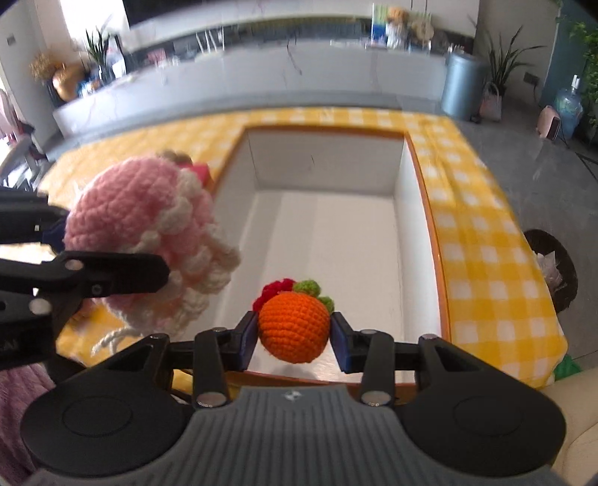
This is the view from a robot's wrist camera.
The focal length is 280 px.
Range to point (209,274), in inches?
6 inches

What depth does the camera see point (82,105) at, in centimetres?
149 centimetres

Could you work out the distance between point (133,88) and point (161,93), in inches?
9 inches

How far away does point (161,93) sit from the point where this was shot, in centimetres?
150 centimetres

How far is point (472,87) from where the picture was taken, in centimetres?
111 centimetres

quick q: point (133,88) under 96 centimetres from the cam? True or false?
false

